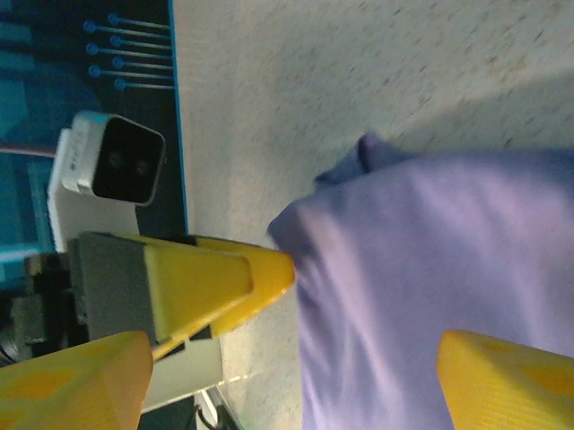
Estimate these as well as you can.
Prompt: How far does the spot at pixel (x=351, y=38) lie from the point of view of this shot? Use mm.
Response: about 212 millimetres

Prompt: What's the length of the vector from the spot at pixel (x=362, y=282) to the spot at pixel (x=351, y=38)? Use mm.
Response: about 146 millimetres

Prompt: Distance of the spot at pixel (x=126, y=187) from the lens? Use mm.
Response: about 183 millimetres

Prompt: Quick one: depth of the spot at pixel (x=362, y=282)? Use mm.
Response: about 183 millimetres

